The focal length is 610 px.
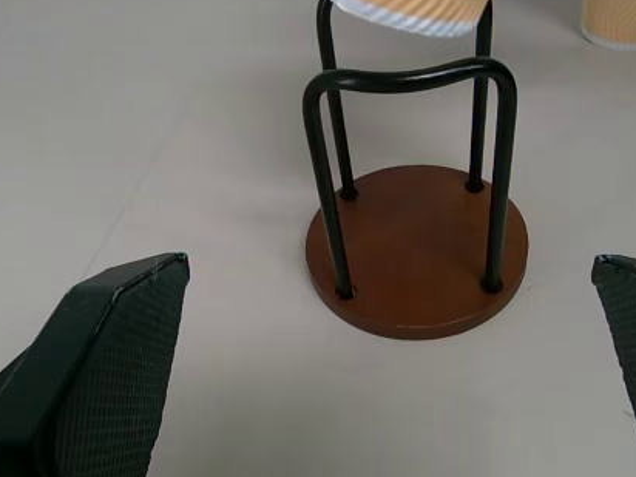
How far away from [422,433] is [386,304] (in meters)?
0.054

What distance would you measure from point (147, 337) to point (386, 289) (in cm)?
18.4

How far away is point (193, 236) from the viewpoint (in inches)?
12.45

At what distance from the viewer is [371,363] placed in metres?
0.250

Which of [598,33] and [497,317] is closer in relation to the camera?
[497,317]

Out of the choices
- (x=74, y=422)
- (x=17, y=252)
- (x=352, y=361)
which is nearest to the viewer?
(x=74, y=422)

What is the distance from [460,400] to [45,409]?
0.197m

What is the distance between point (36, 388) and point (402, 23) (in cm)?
17.8

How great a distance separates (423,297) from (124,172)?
206 mm

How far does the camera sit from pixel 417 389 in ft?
0.785

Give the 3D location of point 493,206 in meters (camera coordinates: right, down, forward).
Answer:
(0.063, -0.012, 0.219)

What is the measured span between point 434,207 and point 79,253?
0.613ft

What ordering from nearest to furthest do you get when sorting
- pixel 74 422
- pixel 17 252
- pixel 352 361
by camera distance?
pixel 74 422 → pixel 352 361 → pixel 17 252

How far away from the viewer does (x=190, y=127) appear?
38.7 cm

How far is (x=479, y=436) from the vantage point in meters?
0.223

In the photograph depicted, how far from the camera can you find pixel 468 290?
0.833 feet

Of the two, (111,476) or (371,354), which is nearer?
(111,476)

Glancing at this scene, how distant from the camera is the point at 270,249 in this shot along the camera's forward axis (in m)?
0.300

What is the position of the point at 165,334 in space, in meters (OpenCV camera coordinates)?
(-0.023, 0.015, 0.093)

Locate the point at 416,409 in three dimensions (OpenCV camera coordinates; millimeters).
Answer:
(38, 66, 234)

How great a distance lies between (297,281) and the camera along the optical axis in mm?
284

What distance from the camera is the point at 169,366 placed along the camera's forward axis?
96 millimetres
